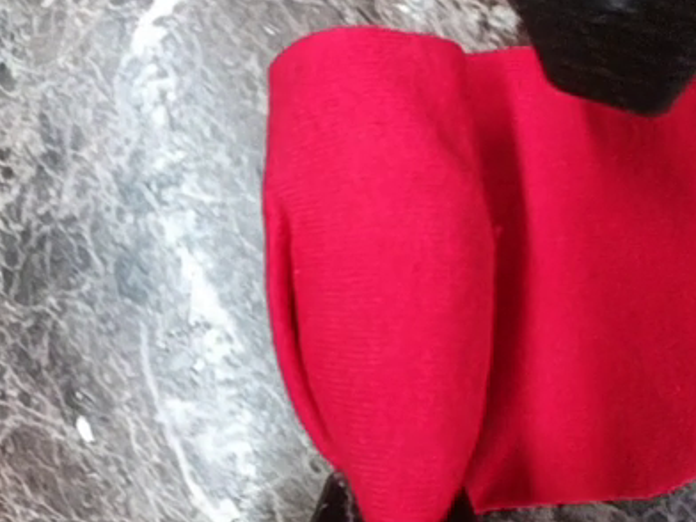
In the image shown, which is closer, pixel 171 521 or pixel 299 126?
pixel 299 126

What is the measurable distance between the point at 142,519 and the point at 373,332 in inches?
2.90

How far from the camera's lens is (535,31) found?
63mm

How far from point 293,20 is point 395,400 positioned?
72mm

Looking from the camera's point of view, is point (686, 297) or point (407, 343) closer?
point (407, 343)

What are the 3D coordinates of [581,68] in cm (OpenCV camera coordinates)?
(2.7, -2.2, 6.4)

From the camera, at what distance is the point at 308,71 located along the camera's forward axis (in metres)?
0.076

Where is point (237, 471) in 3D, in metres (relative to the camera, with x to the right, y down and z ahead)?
(-0.021, 0.039, 0.108)

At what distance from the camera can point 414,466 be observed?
0.228ft

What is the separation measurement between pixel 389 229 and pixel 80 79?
77mm

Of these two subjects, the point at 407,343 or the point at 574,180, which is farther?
the point at 574,180

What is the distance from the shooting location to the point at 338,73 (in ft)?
0.244

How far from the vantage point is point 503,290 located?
0.094 metres

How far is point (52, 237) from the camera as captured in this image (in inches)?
4.38

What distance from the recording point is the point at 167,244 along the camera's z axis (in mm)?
109

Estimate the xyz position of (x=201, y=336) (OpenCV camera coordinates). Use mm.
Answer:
(-27, 14, 108)

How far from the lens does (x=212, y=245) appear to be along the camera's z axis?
0.353 ft

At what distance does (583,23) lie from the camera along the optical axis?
0.059m

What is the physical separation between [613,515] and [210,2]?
12.4 centimetres

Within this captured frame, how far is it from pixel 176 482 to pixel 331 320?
60 mm
